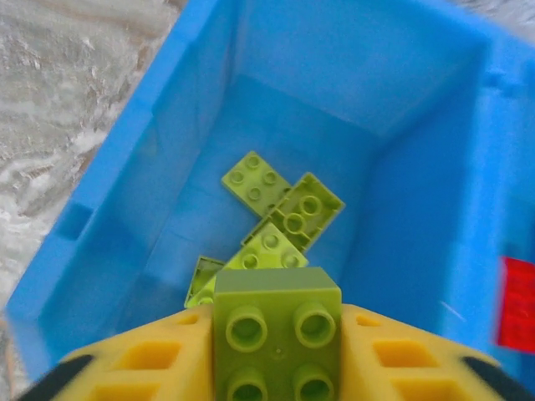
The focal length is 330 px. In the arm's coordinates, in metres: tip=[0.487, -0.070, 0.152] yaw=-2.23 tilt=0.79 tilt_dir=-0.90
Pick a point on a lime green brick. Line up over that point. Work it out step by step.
Lime green brick: pixel (277, 330)
Going straight down, the gripper lands at: (276, 324)
Gap right in the picture ≈ -0.003 m
Gap up in the picture ≈ -0.001 m
Picture right, in the arm's axes = (cos(yaw), sin(yaw)) = (cos(-2.23), sin(-2.23)) = (-0.612, -0.790)
Picture up, in the arm's axes = (-sin(yaw), cos(yaw)) = (0.790, -0.612)
Move = gap right × picture right + gap up × picture up = -0.003 × (-0.612, -0.790) + (-0.001) × (0.790, -0.612) = (0.001, 0.003) m
Target = tip + move = (0.487, -0.070) + (0.001, 0.003) = (0.488, -0.067) m
Length of the move = √(0.001² + 0.003²) = 0.003 m
Lined up to begin with (within 0.02 m)? 0.003 < 0.02, so yes
